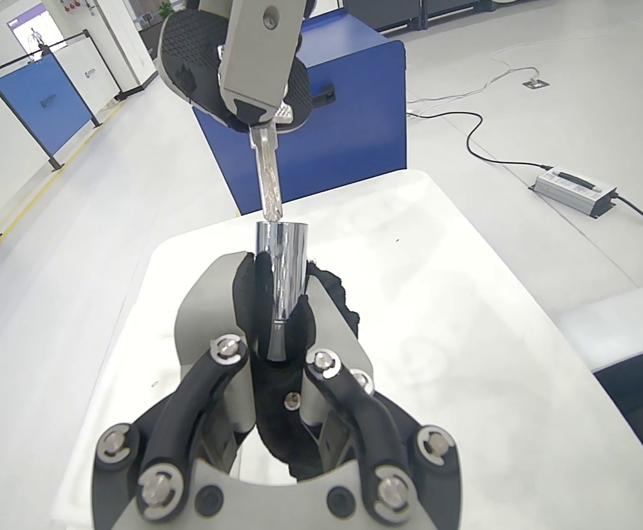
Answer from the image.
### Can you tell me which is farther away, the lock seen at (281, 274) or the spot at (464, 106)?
The spot at (464, 106) is further.

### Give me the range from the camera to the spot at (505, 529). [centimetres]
Roughly 24.8 centimetres.

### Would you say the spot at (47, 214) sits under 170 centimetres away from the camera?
No

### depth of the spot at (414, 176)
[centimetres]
Roughly 64.2 centimetres from the viewpoint.

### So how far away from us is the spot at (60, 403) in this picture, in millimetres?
It's 1111 millimetres away.

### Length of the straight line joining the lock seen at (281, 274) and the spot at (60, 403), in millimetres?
I get 1590 millimetres.

